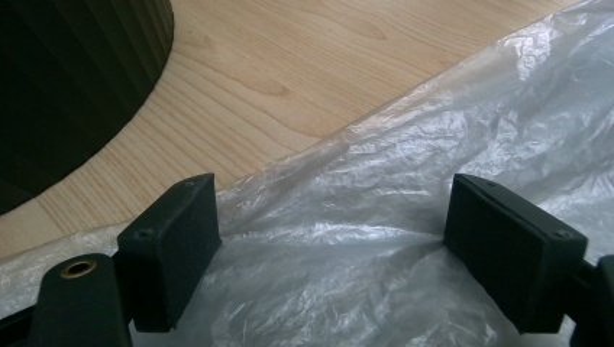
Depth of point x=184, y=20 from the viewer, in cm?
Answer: 15.8
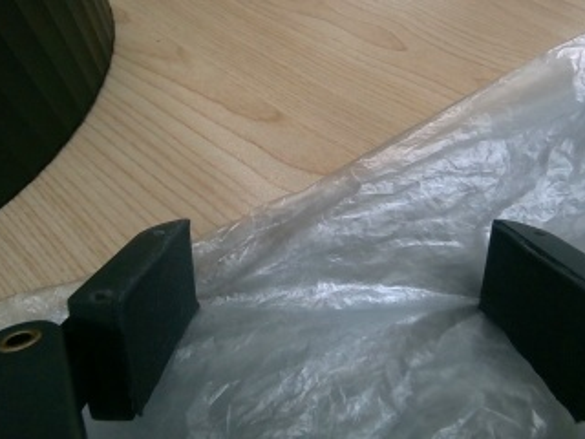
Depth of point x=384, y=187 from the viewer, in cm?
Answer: 11.9
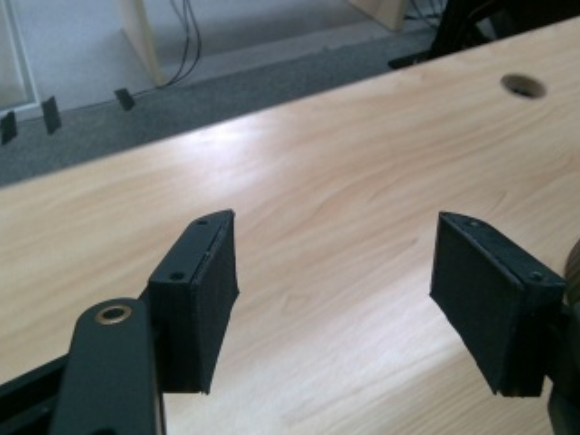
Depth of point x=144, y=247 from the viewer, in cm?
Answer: 27.5
